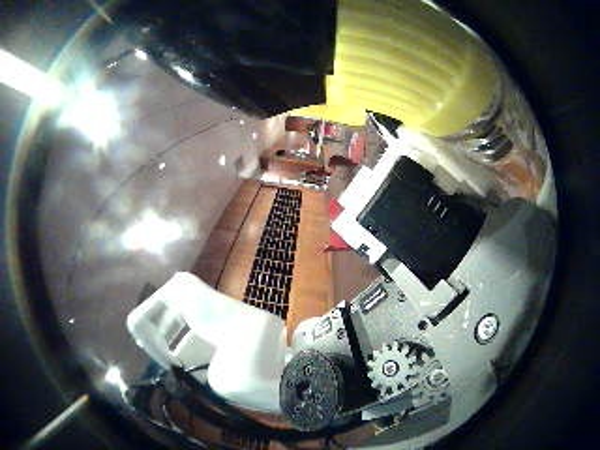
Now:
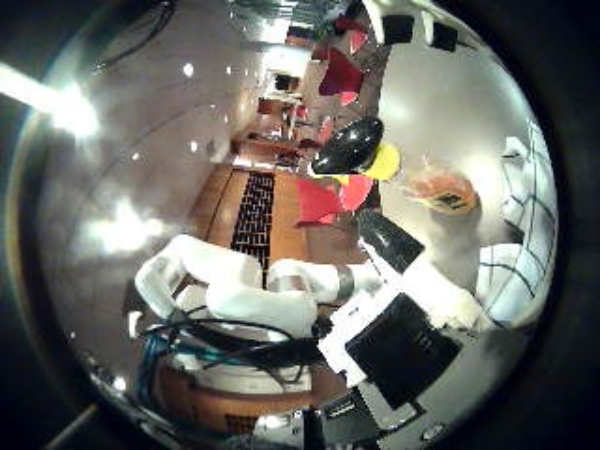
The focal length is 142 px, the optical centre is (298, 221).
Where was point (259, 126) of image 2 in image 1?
[287, 143]
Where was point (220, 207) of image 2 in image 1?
[246, 221]
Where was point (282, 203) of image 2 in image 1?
[308, 221]
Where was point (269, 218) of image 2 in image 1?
[294, 235]
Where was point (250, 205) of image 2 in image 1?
[276, 221]
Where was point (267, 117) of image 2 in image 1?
[294, 134]
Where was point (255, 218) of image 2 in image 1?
[281, 234]
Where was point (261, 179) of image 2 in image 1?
[288, 195]
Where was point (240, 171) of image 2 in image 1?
[269, 187]
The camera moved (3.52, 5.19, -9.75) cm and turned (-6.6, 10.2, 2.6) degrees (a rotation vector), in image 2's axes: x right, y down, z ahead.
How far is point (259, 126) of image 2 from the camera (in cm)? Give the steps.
Match in image 1: (287, 143)
Lens distortion: too large to triangulate
Depth by eye ≈ 493.6 cm
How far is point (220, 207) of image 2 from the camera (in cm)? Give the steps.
Match in image 1: (246, 221)
Lens distortion: too large to triangulate
Depth by eye ≈ 320.4 cm
